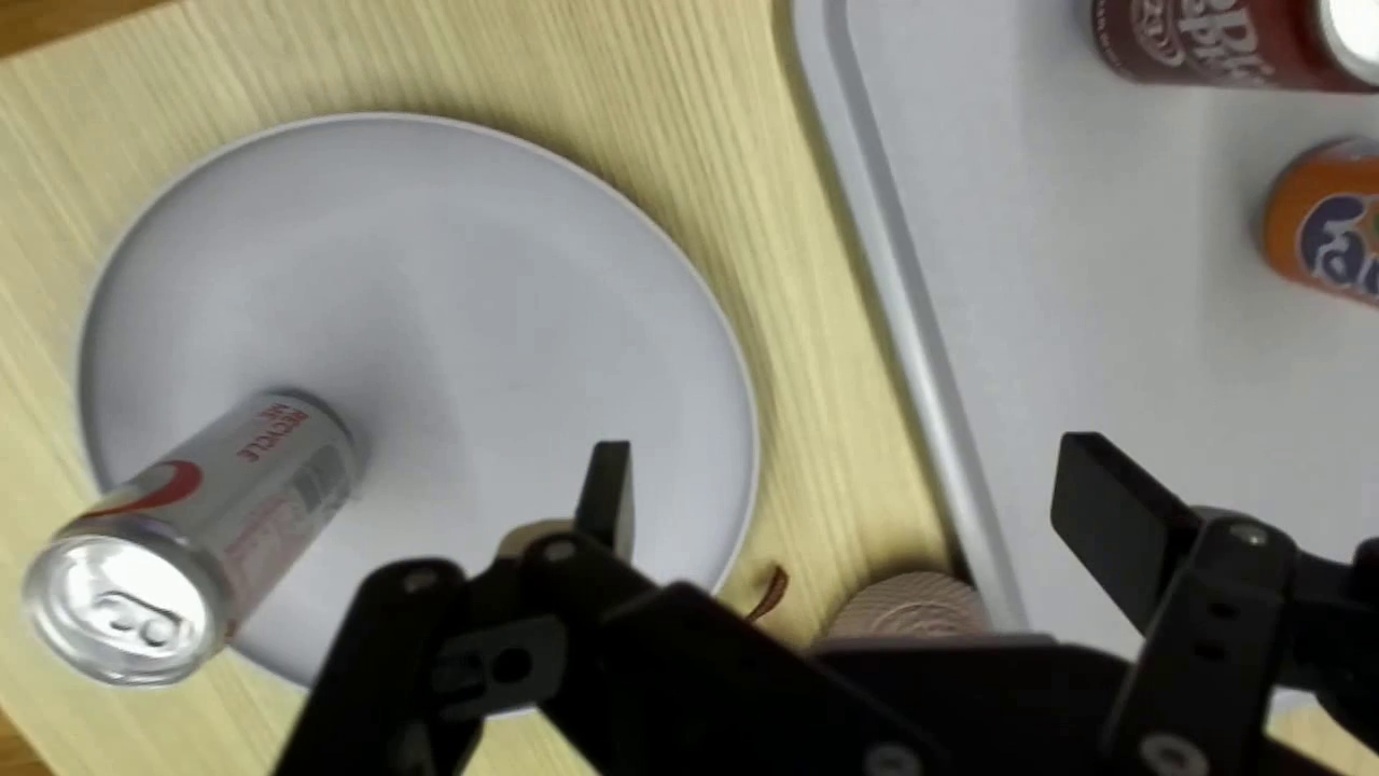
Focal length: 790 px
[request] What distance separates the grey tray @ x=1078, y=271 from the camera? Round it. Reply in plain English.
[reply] Close to 12 inches.
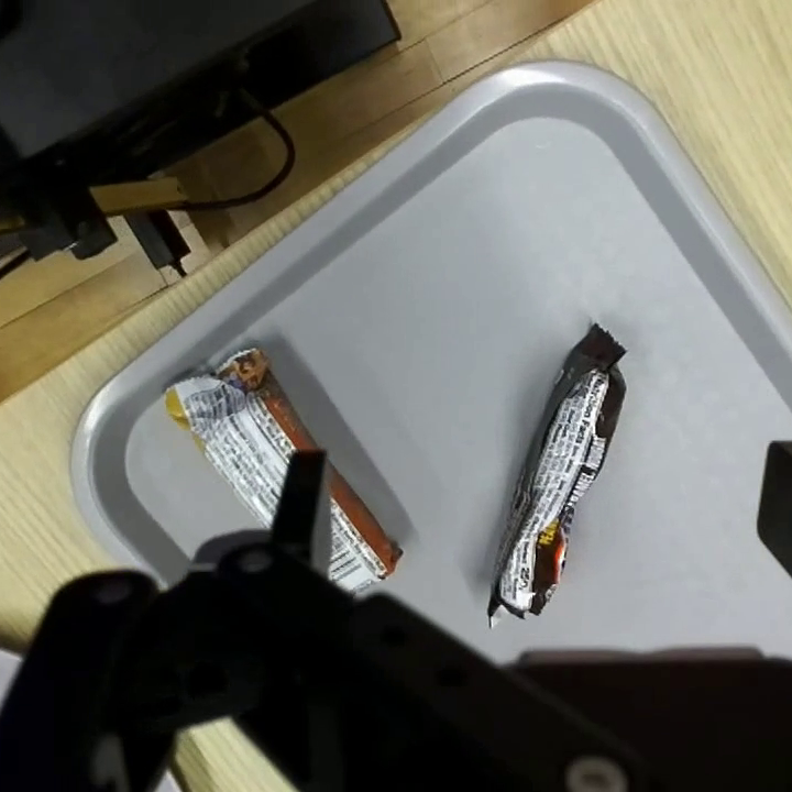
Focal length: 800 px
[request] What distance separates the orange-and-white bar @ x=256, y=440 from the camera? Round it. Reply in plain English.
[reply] Close to 13 inches.
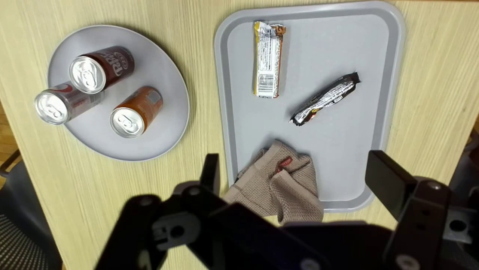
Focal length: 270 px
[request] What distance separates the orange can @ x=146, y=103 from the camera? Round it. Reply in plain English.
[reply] Close to 18 inches.
